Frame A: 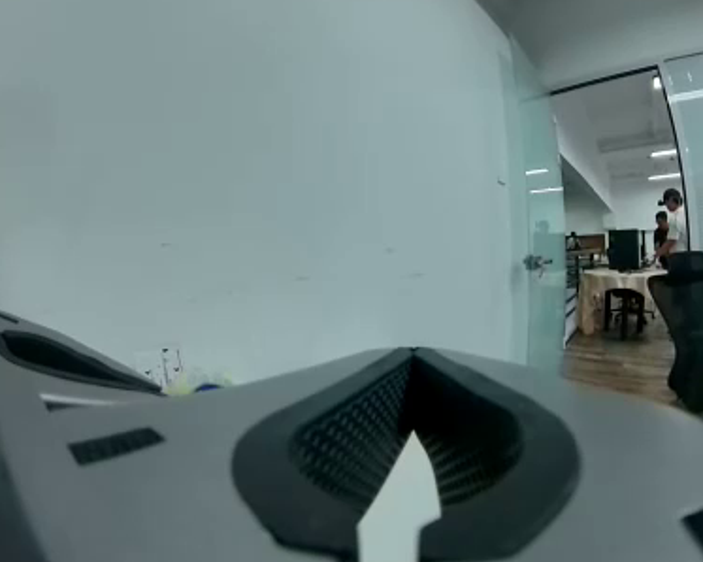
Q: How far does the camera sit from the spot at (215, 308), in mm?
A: 551 millimeters
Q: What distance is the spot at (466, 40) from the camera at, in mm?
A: 907 millimeters
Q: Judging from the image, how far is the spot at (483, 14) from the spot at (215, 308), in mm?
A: 1801 millimeters
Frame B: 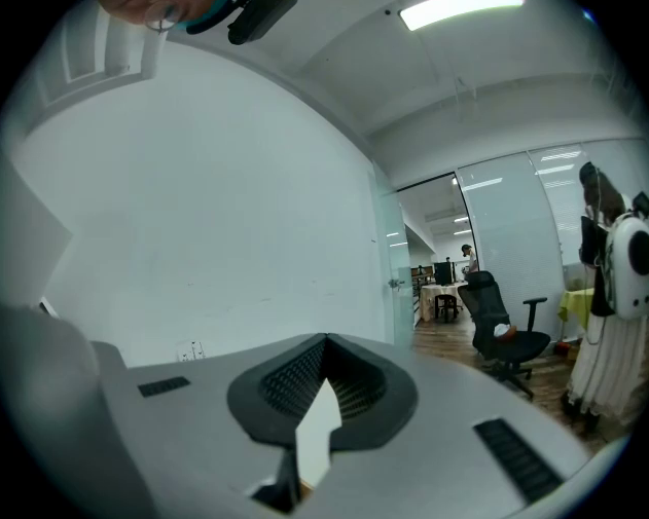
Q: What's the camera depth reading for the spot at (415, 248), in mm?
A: 3627 millimeters
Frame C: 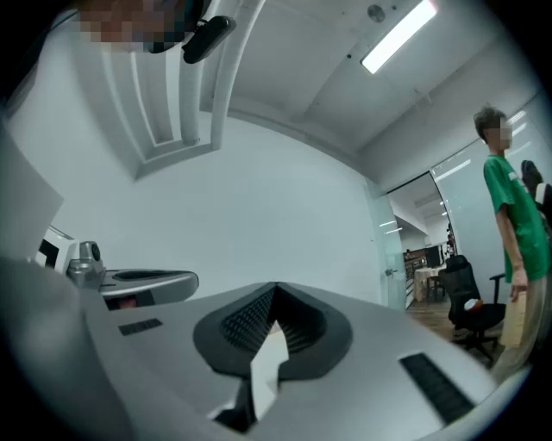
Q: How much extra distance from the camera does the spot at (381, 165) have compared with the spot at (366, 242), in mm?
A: 630 millimeters
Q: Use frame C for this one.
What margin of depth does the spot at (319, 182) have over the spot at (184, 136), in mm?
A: 531 millimeters
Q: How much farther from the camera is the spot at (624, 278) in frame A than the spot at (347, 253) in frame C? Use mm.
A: 736 millimeters
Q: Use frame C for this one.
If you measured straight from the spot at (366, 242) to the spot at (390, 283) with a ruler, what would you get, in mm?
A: 567 millimeters
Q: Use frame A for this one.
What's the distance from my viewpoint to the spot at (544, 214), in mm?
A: 1235 millimeters
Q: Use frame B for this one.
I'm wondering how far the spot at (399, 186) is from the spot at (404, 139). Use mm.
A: 767 millimeters
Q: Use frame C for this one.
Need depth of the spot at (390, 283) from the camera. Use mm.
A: 1075 millimeters
